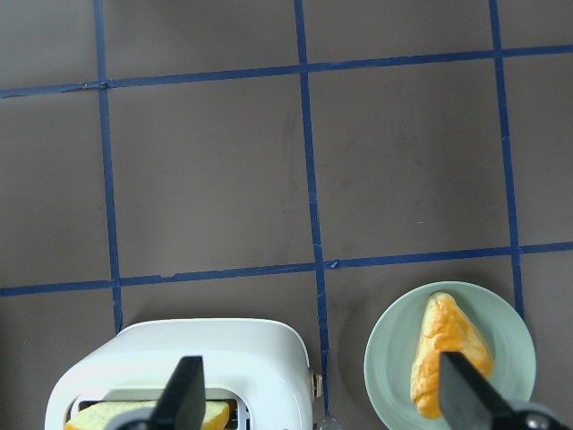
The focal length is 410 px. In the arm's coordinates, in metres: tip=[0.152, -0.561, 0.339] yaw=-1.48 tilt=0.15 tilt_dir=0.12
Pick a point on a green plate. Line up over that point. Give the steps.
Green plate: pixel (385, 376)
Where the gripper would land: (301, 280)
Offset right in the picture ~ 0.099 m
Offset up in the picture ~ -0.114 m
Picture right, in the arm's axes = (cos(yaw), sin(yaw)) = (cos(-1.48), sin(-1.48)) = (0.091, -0.996)
Picture up, in the arm's axes = (-sin(yaw), cos(yaw)) = (0.996, 0.091)
Move = offset right * picture right + offset up * picture up = 0.099 * (0.091, -0.996) + (-0.114) * (0.996, 0.091) = (-0.105, -0.109) m
Goal = tip + move = (0.152, -0.561) + (-0.105, -0.109) = (0.047, -0.670) m
Length of the move = sqrt((-0.105)**2 + (-0.109)**2) = 0.151 m
Lined up before moving (within 0.02 m)? 0.151 >= 0.02, so no
